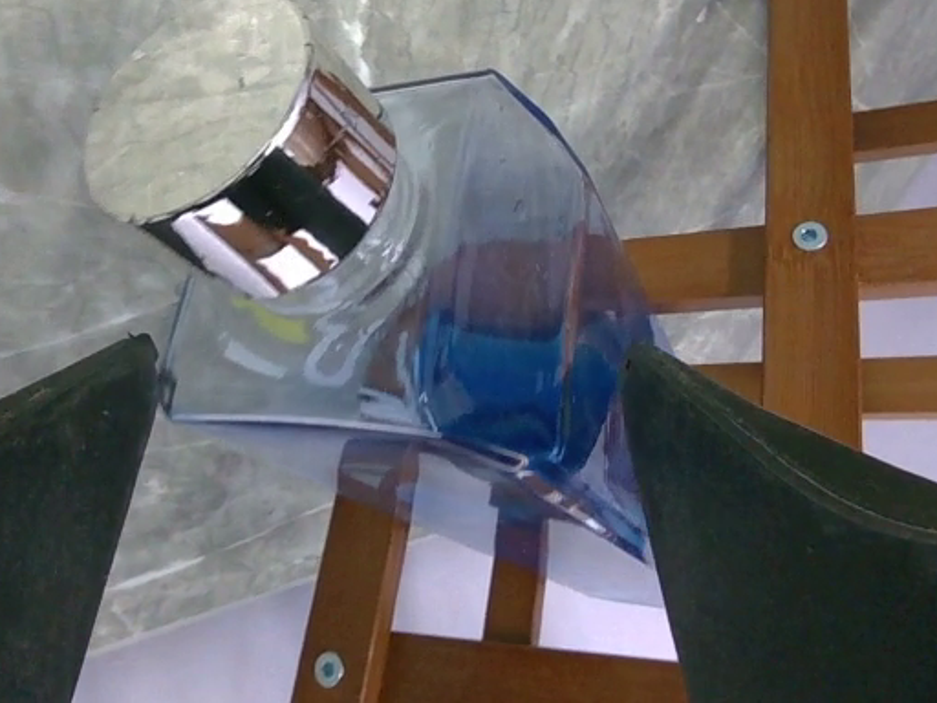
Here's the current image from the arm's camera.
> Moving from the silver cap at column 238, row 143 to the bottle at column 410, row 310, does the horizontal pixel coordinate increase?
Yes
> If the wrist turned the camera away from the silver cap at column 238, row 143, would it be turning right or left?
Right
